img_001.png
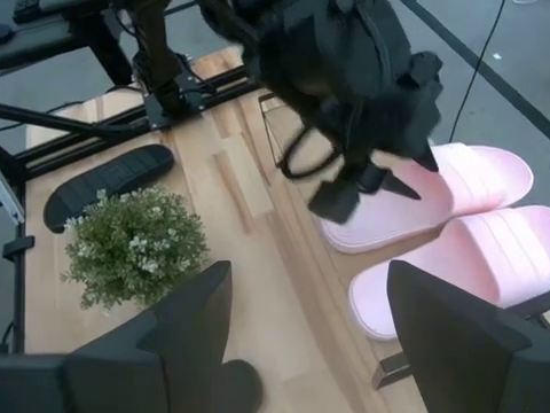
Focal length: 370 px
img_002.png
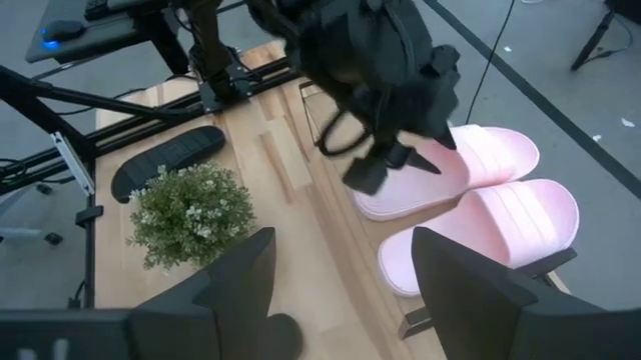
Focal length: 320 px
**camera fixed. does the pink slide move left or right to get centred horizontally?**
Left

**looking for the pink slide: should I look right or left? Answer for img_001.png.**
Right

